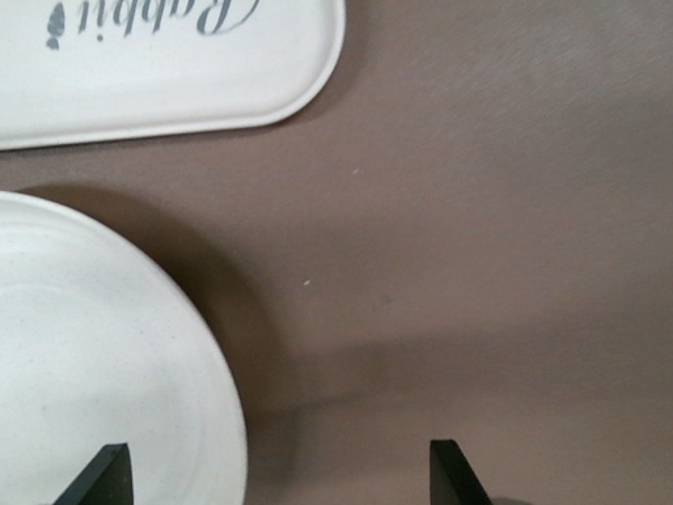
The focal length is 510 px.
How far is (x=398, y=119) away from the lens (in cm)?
18.8

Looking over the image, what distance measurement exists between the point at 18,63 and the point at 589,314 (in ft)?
0.785

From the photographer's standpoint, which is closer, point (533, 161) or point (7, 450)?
point (533, 161)

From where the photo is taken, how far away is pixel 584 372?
0.198 metres

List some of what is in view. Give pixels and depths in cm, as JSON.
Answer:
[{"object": "plate", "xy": [25, 369], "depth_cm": 21.5}]

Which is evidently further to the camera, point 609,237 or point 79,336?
point 79,336

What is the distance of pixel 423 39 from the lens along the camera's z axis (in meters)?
0.182

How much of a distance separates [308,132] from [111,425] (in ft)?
0.500

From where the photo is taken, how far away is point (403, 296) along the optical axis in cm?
19.9

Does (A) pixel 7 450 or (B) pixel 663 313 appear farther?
(A) pixel 7 450

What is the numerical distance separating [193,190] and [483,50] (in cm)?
11.9

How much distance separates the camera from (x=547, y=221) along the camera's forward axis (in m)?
0.189

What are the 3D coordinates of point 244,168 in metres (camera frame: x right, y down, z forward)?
(-0.036, -0.033, 0.195)

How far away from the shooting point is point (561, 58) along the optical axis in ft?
0.590

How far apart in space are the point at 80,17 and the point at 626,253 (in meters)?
0.221

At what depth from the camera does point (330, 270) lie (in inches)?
7.85

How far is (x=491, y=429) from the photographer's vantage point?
205mm

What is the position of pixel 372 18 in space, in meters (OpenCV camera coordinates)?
(0.013, -0.083, 0.182)
